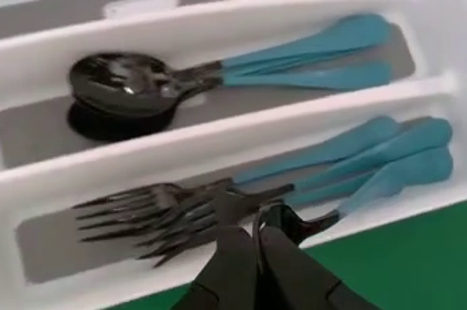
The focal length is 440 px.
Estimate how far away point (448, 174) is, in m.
0.23
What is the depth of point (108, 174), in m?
0.21
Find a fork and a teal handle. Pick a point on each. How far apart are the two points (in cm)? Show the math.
Fork: pixel (142, 202), depth ≈ 21.9 cm
Teal handle: pixel (379, 128), depth ≈ 24.0 cm
Gap in the image plane ≈ 13.3 cm
Depth gap = 24.0 - 21.9 = 2.1 cm
Straight-line distance = √(gap in the image plane² + depth gap²) = √(13.3² + 2.1²) = 13.5 cm
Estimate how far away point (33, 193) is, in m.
0.21
